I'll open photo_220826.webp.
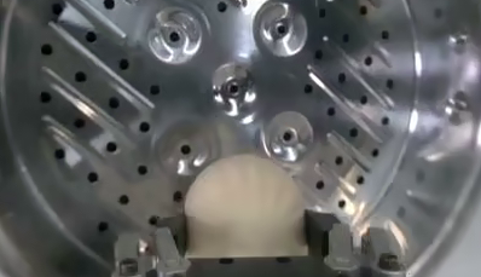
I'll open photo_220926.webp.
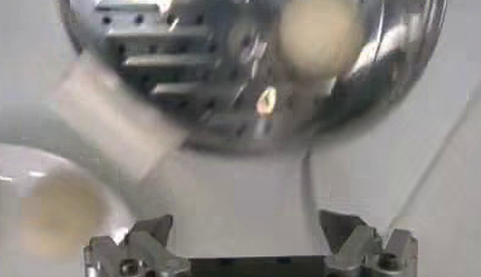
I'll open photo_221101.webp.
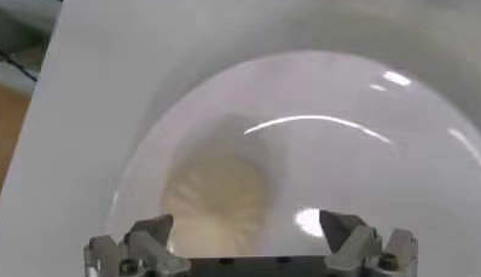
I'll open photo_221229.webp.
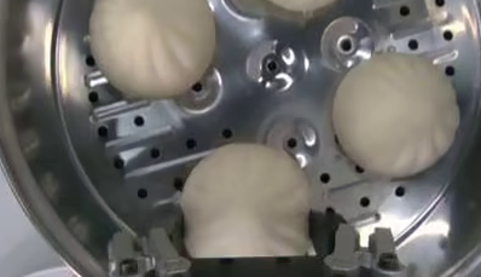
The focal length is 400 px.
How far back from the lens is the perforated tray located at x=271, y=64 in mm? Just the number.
259
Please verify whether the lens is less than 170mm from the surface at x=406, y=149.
nope
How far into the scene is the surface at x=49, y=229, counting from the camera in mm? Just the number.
190
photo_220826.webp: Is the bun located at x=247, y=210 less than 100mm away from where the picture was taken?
nope
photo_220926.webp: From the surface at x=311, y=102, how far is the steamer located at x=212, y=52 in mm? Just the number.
95
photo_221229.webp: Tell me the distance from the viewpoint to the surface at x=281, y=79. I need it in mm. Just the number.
260
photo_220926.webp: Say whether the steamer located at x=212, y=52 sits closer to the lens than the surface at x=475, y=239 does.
yep
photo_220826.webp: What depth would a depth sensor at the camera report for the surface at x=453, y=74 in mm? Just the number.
266
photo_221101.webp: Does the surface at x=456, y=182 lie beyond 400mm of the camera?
nope
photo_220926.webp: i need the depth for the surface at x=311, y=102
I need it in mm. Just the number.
345
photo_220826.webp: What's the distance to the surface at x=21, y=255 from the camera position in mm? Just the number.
187
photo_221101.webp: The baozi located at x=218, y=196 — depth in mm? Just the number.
320
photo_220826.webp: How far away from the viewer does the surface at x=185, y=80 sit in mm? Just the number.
261
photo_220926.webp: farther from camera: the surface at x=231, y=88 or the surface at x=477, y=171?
surface at x=477, y=171
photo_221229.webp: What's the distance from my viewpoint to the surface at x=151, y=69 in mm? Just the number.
222
